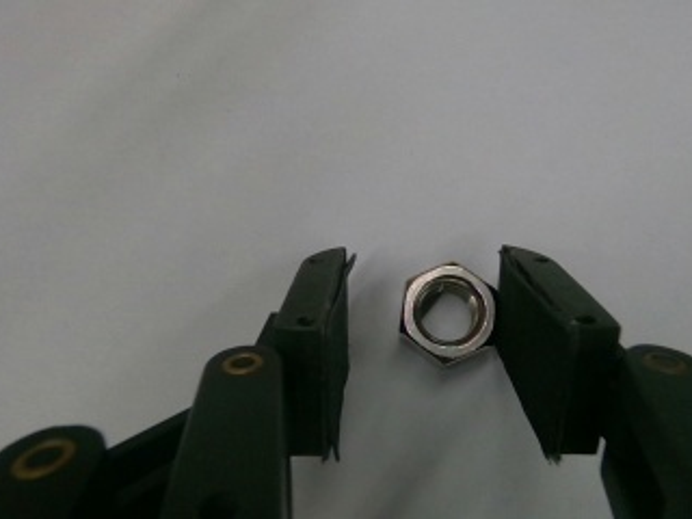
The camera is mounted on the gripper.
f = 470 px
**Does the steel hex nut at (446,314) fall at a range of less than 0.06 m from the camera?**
nope

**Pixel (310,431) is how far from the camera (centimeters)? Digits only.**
7.5

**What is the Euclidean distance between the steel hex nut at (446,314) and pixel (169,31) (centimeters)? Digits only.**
11.8

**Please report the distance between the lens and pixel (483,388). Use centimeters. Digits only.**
10.8

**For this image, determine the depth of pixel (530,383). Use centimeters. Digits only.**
8.0

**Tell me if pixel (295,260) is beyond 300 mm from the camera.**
nope

